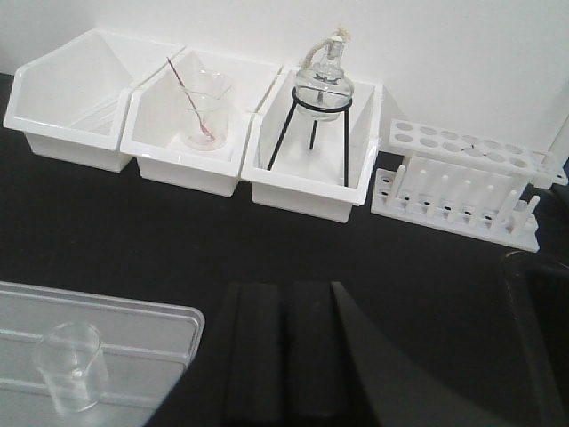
Query: Need depth of the spot at pixel (416, 116) from the camera.
[A] 37.1 centimetres
[B] 68.3 centimetres
Result: [B] 68.3 centimetres
Query: Need depth of the spot at pixel (553, 275) from the camera.
[A] 110.2 centimetres
[B] 53.9 centimetres
Result: [B] 53.9 centimetres
Query: Need depth of the spot at pixel (380, 149) from the camera.
[A] 136.9 centimetres
[B] 38.6 centimetres
[C] 72.7 centimetres
Result: [C] 72.7 centimetres
Query: Need depth of the spot at pixel (18, 193) from the camera.
[A] 54.3 centimetres
[B] 13.0 centimetres
[C] 26.6 centimetres
[D] 110.9 centimetres
Result: [A] 54.3 centimetres
Query: Need depth of the spot at pixel (237, 53) from the camera.
[A] 118.4 centimetres
[B] 68.1 centimetres
Result: [B] 68.1 centimetres
